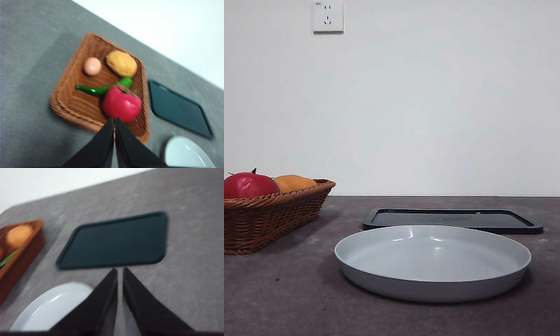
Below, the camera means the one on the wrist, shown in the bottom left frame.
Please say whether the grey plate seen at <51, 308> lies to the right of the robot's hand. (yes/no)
No.

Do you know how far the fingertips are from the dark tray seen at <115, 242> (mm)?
363 millimetres.

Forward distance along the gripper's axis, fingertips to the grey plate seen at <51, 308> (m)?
0.212 metres.

